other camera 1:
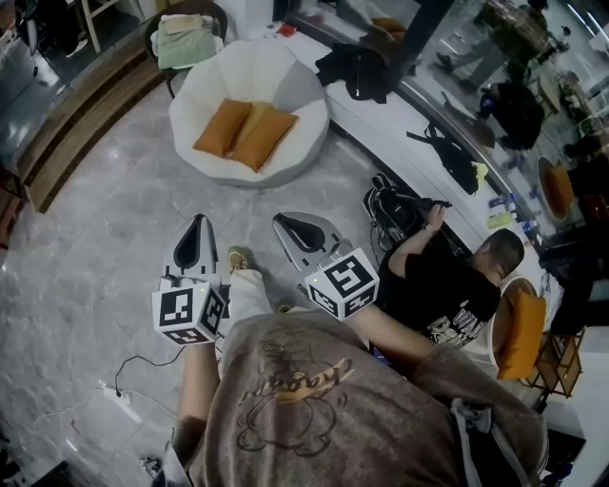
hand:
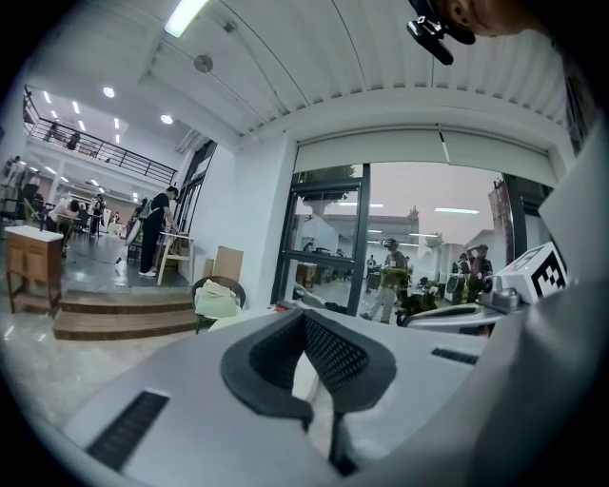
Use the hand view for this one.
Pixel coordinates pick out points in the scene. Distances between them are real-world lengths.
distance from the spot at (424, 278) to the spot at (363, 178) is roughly 4 ft
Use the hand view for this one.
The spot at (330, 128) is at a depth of 5 ft.
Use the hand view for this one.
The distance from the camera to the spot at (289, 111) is 5 ft.
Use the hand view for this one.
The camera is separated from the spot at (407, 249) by 4 ft.
